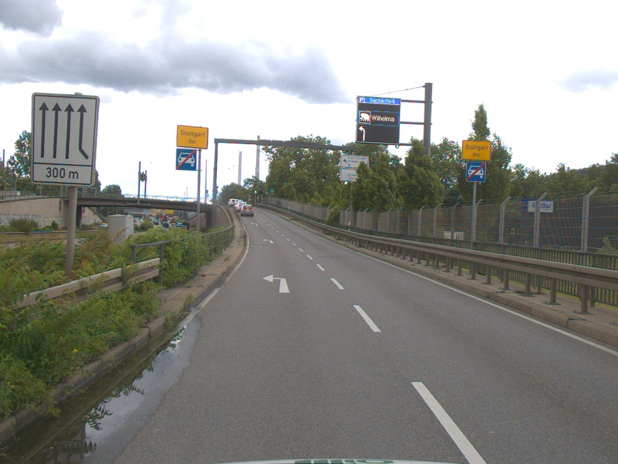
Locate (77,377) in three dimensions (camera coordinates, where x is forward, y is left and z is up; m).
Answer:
(5.45, 2.02, -1.21)

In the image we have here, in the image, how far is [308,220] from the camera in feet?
218

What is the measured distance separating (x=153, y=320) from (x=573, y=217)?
9481mm

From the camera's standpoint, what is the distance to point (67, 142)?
11.5 metres

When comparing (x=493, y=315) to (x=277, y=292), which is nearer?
(x=493, y=315)

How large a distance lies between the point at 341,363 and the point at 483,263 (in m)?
10.3

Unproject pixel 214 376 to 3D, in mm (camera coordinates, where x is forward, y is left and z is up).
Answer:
(6569, 991, -1450)

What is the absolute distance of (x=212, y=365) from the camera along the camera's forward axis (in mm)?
7067

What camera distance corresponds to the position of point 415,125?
33783mm

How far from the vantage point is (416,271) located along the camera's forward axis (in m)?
21.7

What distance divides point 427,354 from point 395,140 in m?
27.1

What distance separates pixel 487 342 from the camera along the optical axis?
8.76 metres

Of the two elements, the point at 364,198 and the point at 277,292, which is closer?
the point at 277,292

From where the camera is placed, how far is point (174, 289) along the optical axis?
45.2 feet

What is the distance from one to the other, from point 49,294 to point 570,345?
6790 mm

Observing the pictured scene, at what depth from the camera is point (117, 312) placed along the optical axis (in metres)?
8.07

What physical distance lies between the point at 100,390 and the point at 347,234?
3805cm

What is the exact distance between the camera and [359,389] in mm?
6045

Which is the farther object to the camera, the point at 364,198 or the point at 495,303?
the point at 364,198

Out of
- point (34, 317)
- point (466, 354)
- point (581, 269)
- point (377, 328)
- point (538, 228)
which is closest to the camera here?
point (34, 317)

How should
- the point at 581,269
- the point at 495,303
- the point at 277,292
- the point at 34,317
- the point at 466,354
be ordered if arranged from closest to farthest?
the point at 34,317
the point at 466,354
the point at 581,269
the point at 495,303
the point at 277,292

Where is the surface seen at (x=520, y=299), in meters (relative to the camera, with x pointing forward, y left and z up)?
(12.90, -4.37, -1.33)

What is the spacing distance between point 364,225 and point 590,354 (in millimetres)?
34735
